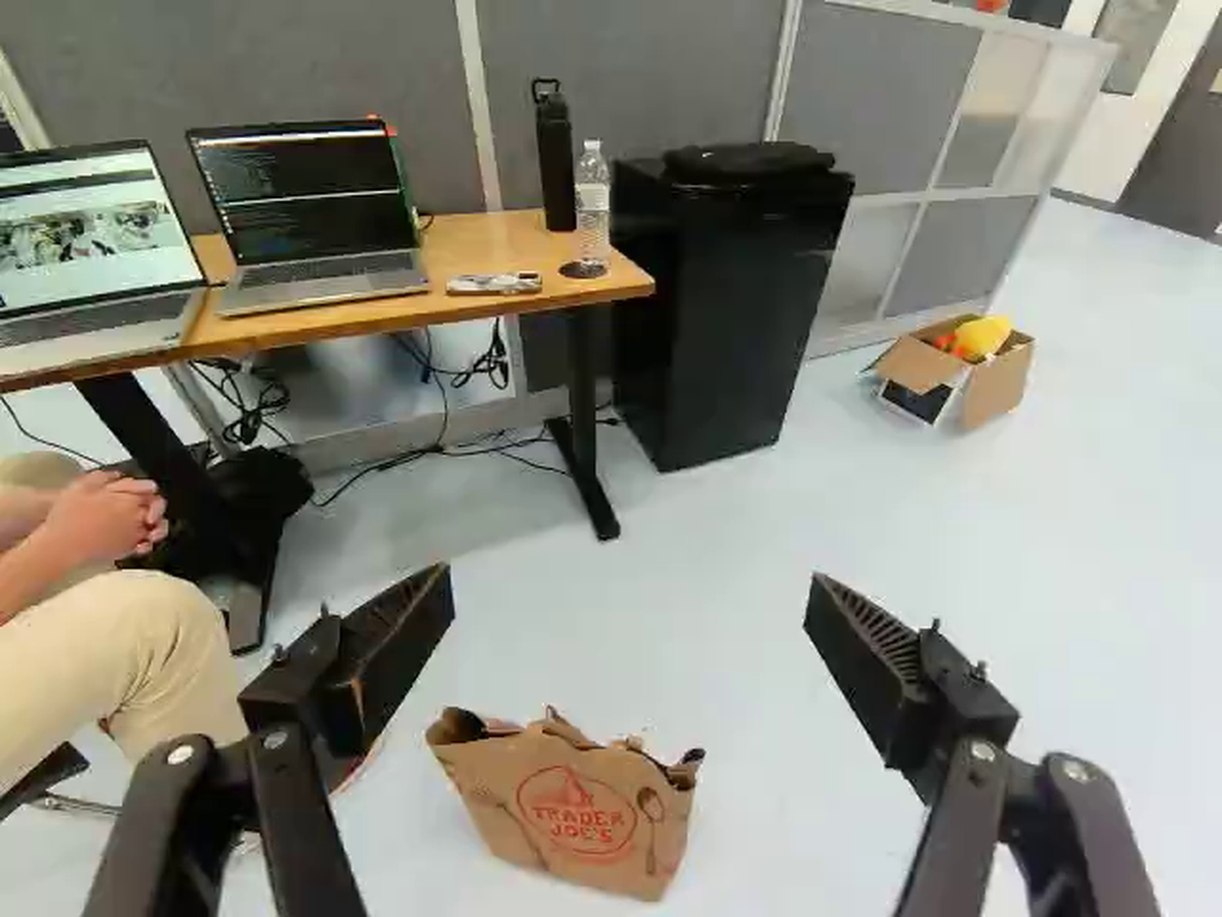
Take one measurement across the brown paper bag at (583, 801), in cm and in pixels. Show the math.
Real size ≈ 35.9 cm
Opposite edges: (435, 757), (688, 833)
Size in pixels = √((688 − 435)² + (833 − 757)²) = 264 px
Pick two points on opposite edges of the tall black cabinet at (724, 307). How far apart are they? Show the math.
Real size ≈ 57.5 cm
Opposite edges: (615, 307), (818, 307)
Size in pixels = 818 − 615 = 203 px
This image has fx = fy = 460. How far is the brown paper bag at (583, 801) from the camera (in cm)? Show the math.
Distance = focal length × real size / size in pixels = 460 × 35.9 / 264 = 62.6 cm
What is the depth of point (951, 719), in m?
0.112
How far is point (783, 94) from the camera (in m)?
1.224
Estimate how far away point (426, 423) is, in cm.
150.0
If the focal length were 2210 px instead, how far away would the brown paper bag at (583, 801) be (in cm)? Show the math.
Distance = focal length × real size / size in pixels = 2210 × 35.9 / 264 = 300.5 cm
